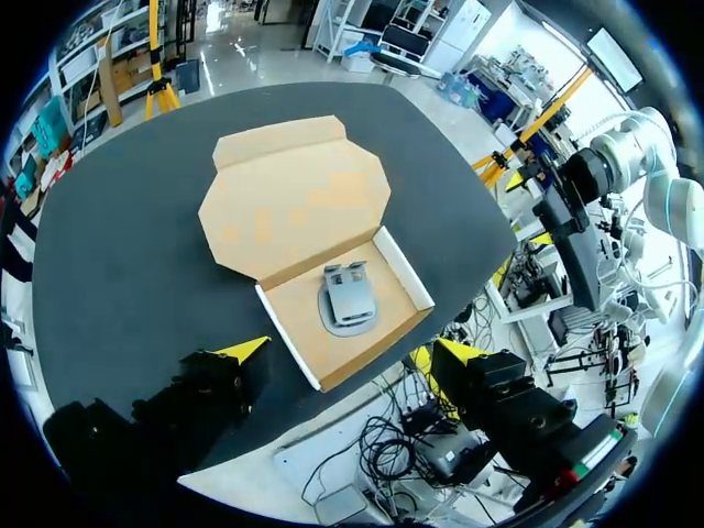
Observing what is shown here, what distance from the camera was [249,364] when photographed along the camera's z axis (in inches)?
3.06

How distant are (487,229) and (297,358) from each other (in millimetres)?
499

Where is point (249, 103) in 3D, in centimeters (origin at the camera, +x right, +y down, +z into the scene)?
(-24.6, -36.2, 41.7)

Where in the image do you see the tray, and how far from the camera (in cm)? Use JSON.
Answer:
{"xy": [295, 321], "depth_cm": 28.2}

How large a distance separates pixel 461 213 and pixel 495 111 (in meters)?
4.146

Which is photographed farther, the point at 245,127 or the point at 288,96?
the point at 288,96

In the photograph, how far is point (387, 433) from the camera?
2.642 ft

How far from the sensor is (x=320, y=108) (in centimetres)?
47.6

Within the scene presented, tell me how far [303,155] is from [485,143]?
127.71 inches

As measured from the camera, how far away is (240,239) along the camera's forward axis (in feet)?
0.783

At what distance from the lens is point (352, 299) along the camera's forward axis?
0.979 ft

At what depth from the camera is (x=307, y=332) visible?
0.282 metres

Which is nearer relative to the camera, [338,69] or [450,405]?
[450,405]

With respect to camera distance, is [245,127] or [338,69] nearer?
[245,127]

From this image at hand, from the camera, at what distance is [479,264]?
43.4cm

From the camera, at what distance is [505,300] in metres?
1.411

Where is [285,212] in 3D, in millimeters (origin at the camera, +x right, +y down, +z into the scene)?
(-83, -55, 269)

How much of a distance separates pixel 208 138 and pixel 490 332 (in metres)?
1.732
